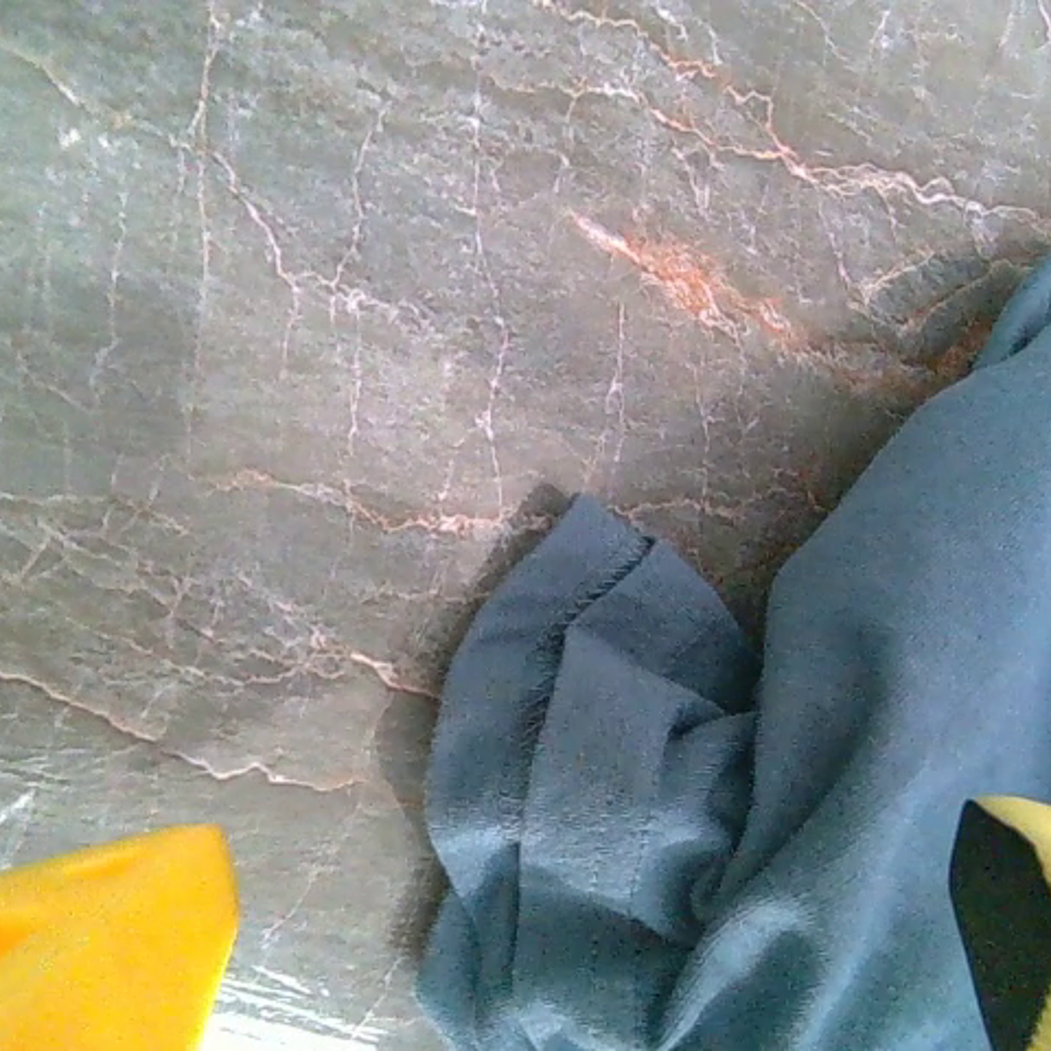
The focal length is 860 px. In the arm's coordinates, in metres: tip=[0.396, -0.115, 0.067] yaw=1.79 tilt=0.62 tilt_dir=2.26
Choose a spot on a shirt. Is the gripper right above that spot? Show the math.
Shirt: at (633, 791)
Where the gripper would land: (411, 694)
Offset right in the image ≈ 0.027 m
Offset up in the image ≈ -0.014 m
Image right, in the arm's axes = (cos(yaw), sin(yaw)) = (cos(1.79), sin(1.79)) = (-0.217, 0.976)
Image up, in the arm's axes = (-sin(yaw), cos(yaw)) = (-0.976, -0.217)
Move = offset right × image right + offset up × image up = 0.027 × (-0.217, 0.976) + (-0.014) × (-0.976, -0.217) = (0.008, 0.029) m
New position = tip + move = (0.396, -0.115) + (0.008, 0.029) = (0.404, -0.086) m
Length of the move = √(0.008² + 0.029²) = 0.030 m
Lined up (within 0.02 m)? 0.030 ≥ 0.02, so no
